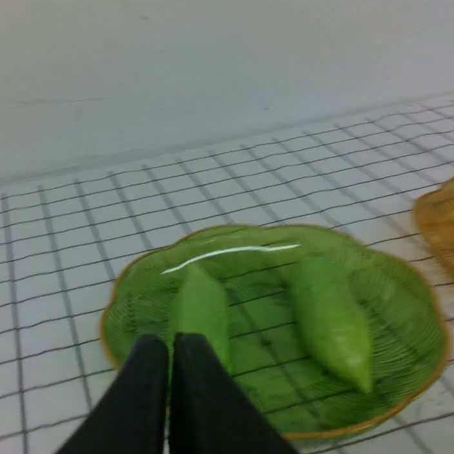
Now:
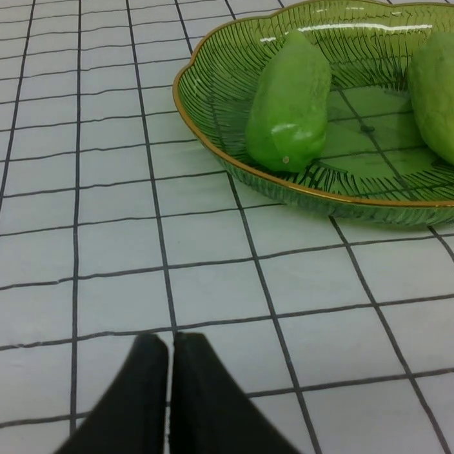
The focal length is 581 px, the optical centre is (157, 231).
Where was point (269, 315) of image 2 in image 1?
out of view
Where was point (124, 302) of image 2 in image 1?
out of view
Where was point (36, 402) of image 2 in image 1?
out of view
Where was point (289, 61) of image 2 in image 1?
[193, 299]
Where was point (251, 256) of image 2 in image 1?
out of view
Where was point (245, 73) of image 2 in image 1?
[159, 297]
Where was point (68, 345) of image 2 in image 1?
out of view
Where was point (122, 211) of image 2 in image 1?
out of view
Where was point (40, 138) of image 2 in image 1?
out of view
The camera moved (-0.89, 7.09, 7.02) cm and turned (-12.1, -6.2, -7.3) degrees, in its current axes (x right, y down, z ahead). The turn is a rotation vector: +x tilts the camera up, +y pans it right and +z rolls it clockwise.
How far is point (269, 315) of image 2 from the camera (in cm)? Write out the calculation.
Match in image 1: out of view, so can't triangulate
Depth ≈ 27.6 cm
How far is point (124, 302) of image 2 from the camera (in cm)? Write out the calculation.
Match in image 1: out of view, so can't triangulate
Depth ≈ 28.9 cm
